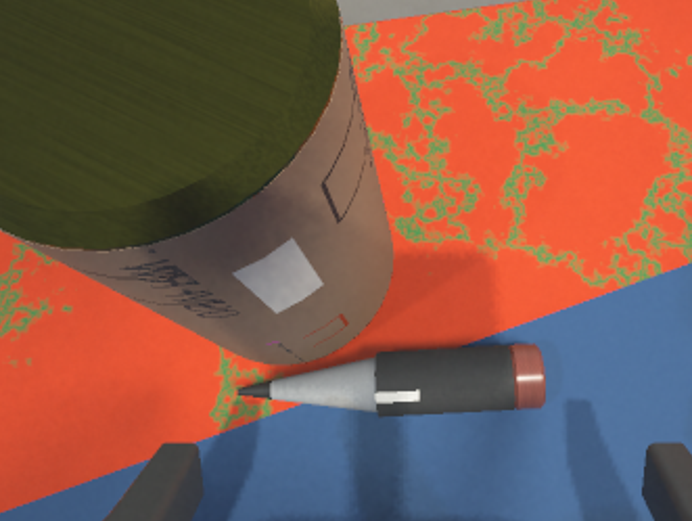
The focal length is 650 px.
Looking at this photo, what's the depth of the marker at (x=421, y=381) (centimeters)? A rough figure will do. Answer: 18 cm.
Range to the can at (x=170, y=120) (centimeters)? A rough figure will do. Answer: 9 cm.
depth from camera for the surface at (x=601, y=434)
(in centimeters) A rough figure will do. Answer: 19 cm.
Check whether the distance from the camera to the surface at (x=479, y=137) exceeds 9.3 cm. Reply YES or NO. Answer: YES.
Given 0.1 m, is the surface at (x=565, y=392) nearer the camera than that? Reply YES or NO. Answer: NO.
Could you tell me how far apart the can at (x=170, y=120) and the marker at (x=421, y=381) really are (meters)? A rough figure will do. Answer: 0.11 m.
